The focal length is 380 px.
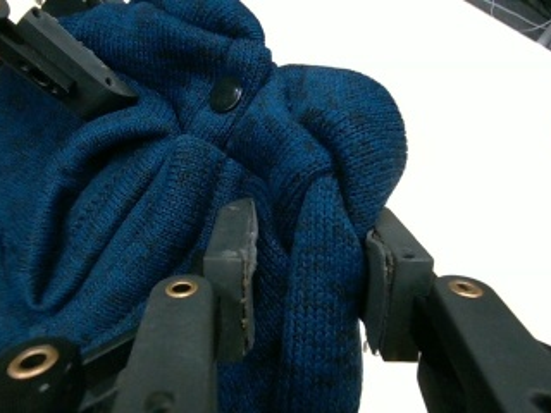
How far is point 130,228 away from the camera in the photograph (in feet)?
0.361

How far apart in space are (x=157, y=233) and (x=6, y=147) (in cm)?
9.8

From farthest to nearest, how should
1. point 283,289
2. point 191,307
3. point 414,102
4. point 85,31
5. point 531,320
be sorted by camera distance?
point 414,102
point 531,320
point 85,31
point 283,289
point 191,307

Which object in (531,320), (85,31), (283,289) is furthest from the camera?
(531,320)

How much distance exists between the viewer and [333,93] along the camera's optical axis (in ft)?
0.306

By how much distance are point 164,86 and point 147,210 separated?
0.158ft

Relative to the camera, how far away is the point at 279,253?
0.304 feet

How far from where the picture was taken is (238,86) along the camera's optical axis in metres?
0.115

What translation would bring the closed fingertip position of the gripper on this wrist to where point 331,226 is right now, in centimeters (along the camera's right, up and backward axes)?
(0.5, 0.2, 3.0)

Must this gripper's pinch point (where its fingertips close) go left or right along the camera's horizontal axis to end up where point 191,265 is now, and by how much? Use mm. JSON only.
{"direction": "left", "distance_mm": 30}

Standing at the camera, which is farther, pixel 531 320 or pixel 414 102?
pixel 414 102

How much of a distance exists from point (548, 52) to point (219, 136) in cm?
34.4

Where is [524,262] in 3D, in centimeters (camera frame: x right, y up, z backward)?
(13.8, -3.1, -20.9)

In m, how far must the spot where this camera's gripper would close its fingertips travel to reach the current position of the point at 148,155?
0.052

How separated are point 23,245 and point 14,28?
7.6cm

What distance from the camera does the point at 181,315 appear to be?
0.061 metres

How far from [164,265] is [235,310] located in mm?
39

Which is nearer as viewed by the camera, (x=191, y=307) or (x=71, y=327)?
(x=191, y=307)

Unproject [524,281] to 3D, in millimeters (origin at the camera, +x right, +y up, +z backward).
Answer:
(134, -41, -203)

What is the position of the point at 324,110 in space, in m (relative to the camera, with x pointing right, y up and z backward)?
(0.012, 0.023, -0.090)

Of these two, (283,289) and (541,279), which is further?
(541,279)

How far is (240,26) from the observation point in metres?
0.116

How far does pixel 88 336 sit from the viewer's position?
4.06 inches

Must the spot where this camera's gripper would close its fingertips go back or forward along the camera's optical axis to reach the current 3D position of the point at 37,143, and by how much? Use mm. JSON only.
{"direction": "forward", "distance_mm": 31}

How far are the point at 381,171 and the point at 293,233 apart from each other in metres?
0.025

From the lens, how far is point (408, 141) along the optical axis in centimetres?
24.5

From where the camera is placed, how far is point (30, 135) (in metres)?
0.145
